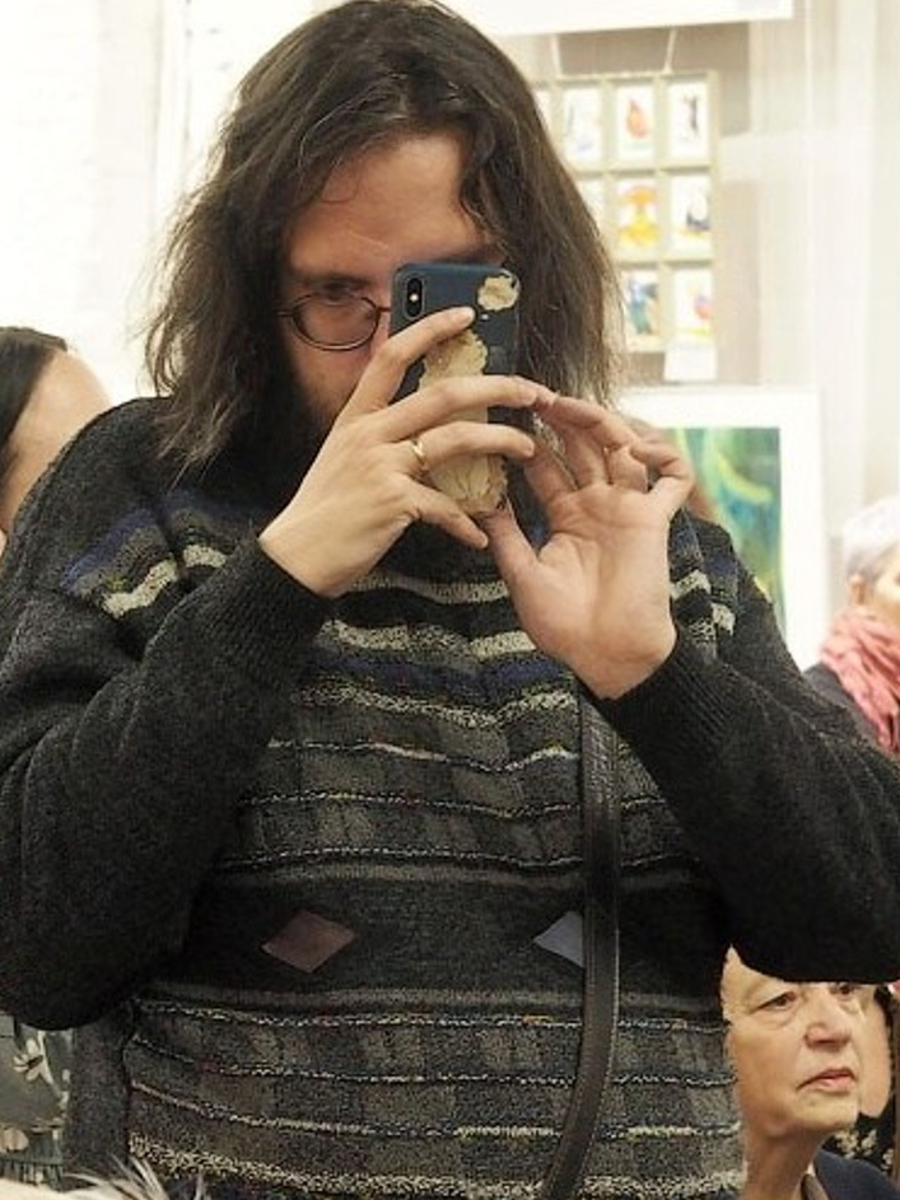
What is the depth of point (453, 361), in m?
3.285
